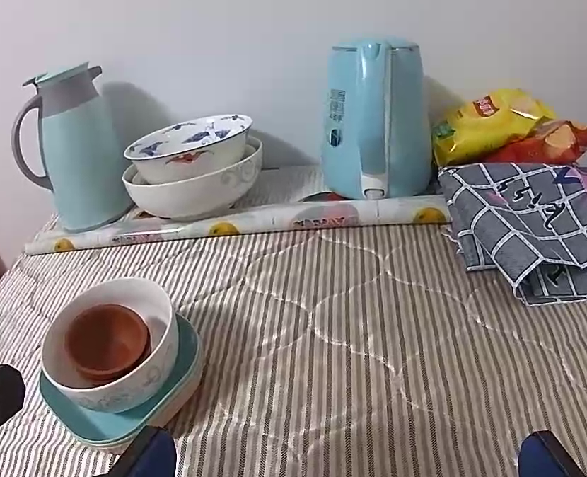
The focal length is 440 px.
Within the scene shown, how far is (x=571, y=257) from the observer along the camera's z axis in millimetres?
387

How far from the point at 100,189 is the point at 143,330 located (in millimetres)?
336

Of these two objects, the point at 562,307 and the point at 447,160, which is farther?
the point at 447,160

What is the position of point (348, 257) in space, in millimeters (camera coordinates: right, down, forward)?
(59, 21, 470)

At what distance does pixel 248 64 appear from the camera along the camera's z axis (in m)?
0.61

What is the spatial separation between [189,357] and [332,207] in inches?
9.90

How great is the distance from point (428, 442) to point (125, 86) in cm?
64.7

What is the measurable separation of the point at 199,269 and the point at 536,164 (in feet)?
1.35

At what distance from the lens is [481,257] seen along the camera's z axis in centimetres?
41.9

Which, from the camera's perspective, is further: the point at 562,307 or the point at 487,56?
the point at 487,56

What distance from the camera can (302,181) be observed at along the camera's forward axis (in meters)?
0.63

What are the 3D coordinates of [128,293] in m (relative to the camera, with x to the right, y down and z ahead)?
(-0.146, 0.044, 0.363)

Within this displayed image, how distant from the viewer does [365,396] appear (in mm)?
322

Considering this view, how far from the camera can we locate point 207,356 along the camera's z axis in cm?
37.9

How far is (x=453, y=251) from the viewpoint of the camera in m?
0.46

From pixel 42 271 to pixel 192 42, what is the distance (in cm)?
39.0

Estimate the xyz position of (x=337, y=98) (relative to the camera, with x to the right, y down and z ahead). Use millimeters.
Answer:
(50, -172, 511)

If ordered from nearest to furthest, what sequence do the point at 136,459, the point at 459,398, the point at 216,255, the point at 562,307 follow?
the point at 136,459 → the point at 459,398 → the point at 562,307 → the point at 216,255

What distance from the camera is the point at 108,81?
2.065ft

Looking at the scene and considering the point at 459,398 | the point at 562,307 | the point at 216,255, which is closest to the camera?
the point at 459,398

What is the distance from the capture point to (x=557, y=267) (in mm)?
392

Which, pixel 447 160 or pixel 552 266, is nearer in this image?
pixel 552 266

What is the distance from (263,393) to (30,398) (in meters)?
0.25
